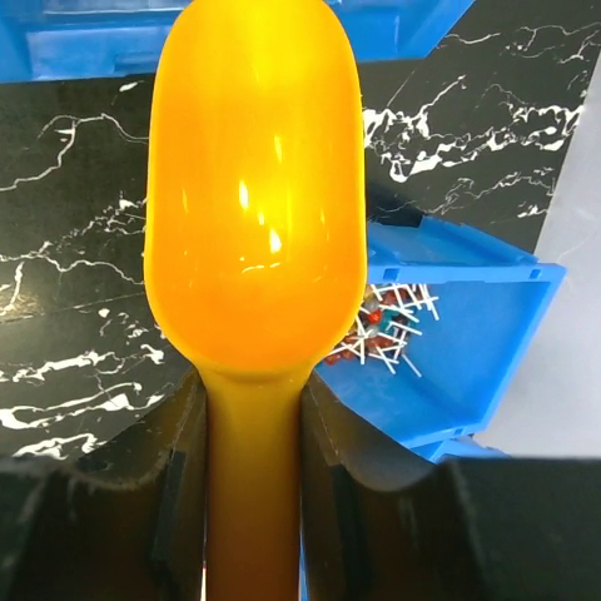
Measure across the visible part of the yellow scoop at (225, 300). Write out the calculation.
Physical size ≈ 5.1 cm
Opposite edges: (149, 300), (359, 300)
Apparent size = 359 − 149 = 210 px
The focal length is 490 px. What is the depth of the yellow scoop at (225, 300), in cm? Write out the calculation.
Depth = focal length × physical size / apparent size = 490 × 5.1 / 210 = 11.9 cm
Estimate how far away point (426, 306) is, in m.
0.439
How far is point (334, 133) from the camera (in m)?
0.119
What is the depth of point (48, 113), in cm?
25.9
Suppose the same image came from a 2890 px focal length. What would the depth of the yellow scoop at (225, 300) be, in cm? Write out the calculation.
Depth = focal length × physical size / apparent size = 2890 × 5.1 / 210 = 70.2 cm
